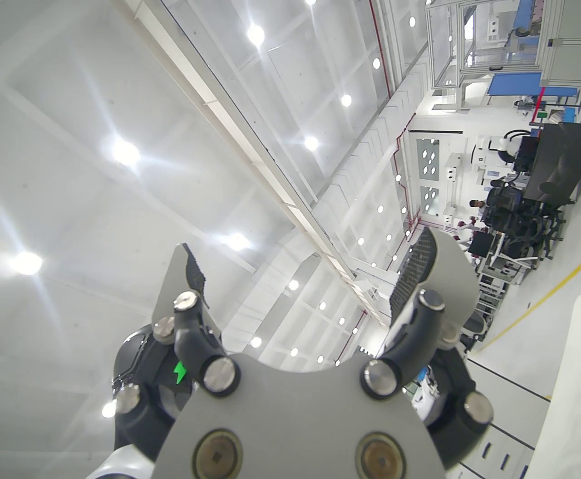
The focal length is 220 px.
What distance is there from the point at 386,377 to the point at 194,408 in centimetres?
5.3

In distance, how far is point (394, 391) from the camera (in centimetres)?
5.6

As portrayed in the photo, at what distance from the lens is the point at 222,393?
0.056 m

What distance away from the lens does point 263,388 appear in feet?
0.194

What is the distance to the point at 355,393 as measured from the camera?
0.185ft

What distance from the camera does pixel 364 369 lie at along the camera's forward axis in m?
0.060

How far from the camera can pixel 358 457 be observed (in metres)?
0.046

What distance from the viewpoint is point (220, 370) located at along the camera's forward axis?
60 millimetres

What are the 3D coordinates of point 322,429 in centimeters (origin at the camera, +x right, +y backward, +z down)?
(0.7, -5.1, 5.0)

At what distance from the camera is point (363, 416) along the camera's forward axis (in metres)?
0.053

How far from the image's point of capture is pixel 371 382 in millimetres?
57

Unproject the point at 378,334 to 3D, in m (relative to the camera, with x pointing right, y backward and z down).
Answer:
(2.866, -7.088, 3.571)

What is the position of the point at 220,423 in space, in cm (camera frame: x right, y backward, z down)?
(-1.9, -5.2, 5.0)

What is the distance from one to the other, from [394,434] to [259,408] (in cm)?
3.5

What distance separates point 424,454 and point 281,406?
0.120 ft
